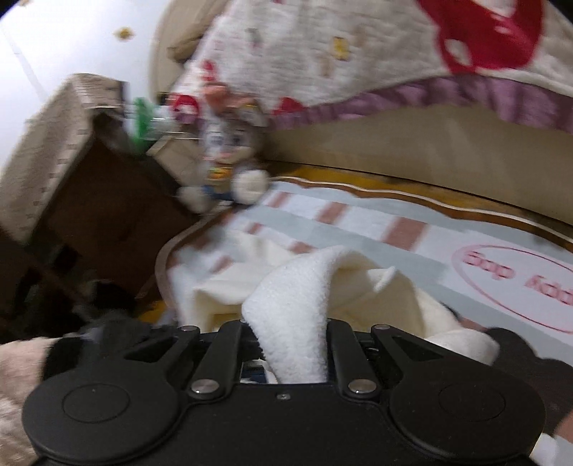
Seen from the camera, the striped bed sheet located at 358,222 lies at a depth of fifty-three centimetres.
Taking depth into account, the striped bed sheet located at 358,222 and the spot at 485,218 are twenty-six centimetres apart.
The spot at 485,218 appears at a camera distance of thirty-four centimetres.
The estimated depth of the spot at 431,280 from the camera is thirty-five centimetres.
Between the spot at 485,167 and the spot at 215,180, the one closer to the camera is the spot at 485,167.
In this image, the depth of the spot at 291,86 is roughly fifty-four centimetres.
